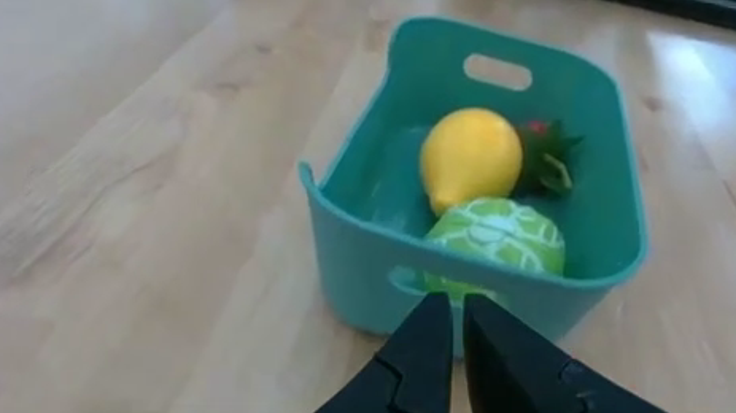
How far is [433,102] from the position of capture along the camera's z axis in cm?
25.9

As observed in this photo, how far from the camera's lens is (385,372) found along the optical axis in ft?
0.23

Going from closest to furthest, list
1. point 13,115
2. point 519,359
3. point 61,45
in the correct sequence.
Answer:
point 519,359, point 13,115, point 61,45

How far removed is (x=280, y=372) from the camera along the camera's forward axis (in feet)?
0.55

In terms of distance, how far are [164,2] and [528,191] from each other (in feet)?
0.91

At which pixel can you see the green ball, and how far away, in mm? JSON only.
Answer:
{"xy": [493, 239], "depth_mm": 162}

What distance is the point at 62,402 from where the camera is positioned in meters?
0.15

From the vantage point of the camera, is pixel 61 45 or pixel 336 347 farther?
pixel 61 45

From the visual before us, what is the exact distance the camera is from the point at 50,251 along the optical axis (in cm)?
19.3

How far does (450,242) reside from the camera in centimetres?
16.5

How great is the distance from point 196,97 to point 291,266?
0.422 feet

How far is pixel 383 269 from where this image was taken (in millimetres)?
148

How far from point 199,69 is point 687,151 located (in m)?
0.29

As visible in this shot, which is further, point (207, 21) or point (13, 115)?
point (207, 21)

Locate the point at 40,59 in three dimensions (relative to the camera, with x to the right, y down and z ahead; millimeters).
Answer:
(-172, -77, 289)

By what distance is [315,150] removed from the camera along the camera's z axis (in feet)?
0.85

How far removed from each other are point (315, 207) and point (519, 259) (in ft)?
0.21

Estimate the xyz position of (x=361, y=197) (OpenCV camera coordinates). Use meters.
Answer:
(-0.002, -0.004, 0.224)
